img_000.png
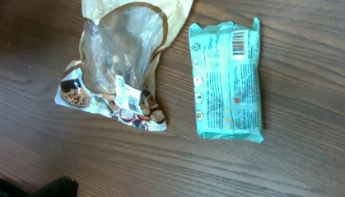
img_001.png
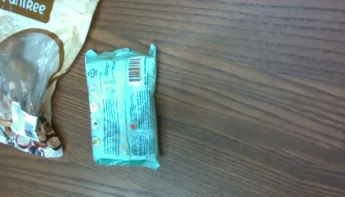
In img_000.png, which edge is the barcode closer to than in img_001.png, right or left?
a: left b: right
b

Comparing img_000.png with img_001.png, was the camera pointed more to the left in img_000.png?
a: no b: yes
b

